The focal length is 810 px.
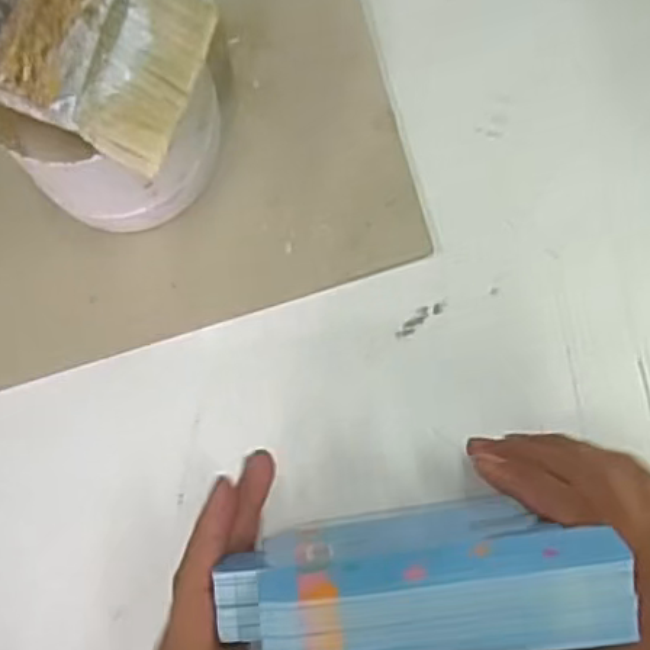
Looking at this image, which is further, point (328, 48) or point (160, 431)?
point (328, 48)

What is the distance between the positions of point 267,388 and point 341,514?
0.241 feet

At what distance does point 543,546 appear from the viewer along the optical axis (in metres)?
0.285

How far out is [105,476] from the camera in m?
0.405

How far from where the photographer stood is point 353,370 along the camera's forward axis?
1.351ft

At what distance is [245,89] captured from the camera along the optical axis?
17.68 inches

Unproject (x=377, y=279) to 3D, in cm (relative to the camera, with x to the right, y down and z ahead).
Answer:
(2.5, -1.9, 42.2)

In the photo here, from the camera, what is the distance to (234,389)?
0.411 metres

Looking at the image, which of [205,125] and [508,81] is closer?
[205,125]

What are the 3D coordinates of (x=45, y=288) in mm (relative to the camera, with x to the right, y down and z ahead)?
(-148, -18, 430)

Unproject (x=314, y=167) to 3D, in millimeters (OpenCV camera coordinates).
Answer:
(-8, -75, 440)

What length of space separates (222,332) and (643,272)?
20.7cm

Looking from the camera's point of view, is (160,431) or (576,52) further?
(576,52)

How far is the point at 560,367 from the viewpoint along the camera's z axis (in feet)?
1.363

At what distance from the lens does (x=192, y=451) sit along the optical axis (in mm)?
408

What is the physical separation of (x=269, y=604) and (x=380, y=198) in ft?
0.754

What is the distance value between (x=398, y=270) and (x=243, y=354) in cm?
8.8

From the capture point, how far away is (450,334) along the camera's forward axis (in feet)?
1.377

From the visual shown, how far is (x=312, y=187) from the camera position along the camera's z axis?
438mm

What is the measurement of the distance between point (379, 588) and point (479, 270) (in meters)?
0.196

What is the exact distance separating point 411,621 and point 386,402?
0.149 m
